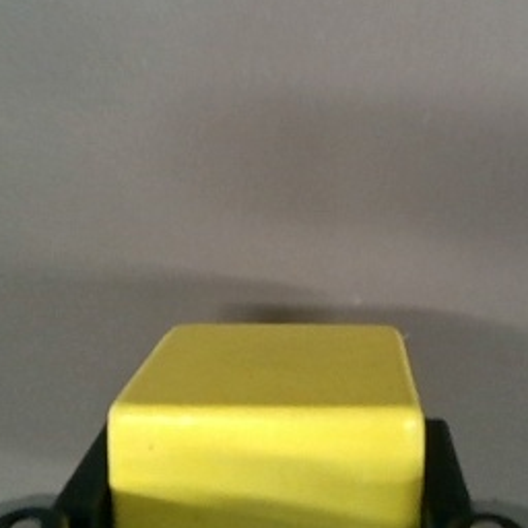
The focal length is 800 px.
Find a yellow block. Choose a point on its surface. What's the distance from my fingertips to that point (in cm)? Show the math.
Where the fingertips would meet: pixel (282, 463), depth: about 16.4 cm
Yellow block: pixel (269, 442), depth: about 13.0 cm
Ahead = object depth - fingertip depth = 13.0 - 16.4 = -3.4 cm
Right of the fingertips: about 0.0 cm
Down from the fingertips: about -1.6 cm
Distance = sqrt(ahead^2 + right^2 + down^2) = sqrt((-3.4)^2 + 0.0^2 + (-1.6)^2) = 3.8 cm
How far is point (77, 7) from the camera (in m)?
0.177
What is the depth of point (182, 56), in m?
0.180
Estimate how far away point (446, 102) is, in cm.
18.3
